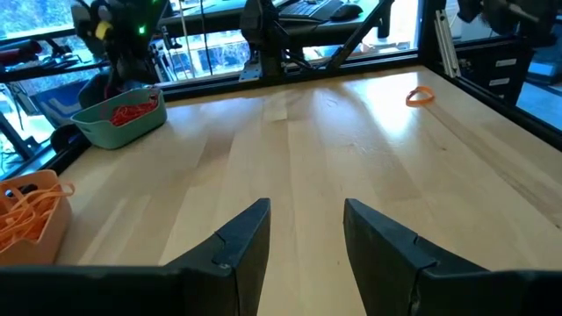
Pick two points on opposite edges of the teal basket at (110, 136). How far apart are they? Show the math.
True size ≈ 14.6 cm
Edges: (85, 135), (164, 102)
Size in the image = √((164 - 85)² + (135 - 102)²) = 86 px
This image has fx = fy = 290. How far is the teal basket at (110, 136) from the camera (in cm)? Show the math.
Depth = focal length · true size / size in the image = 290 · 14.6 / 86 = 49.2 cm
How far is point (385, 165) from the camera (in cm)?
35.6
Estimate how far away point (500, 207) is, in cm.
27.6
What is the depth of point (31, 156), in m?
2.41
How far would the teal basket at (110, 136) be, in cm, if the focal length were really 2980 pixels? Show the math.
Depth = focal length · true size / size in the image = 2980 · 14.6 / 86 = 505.9 cm
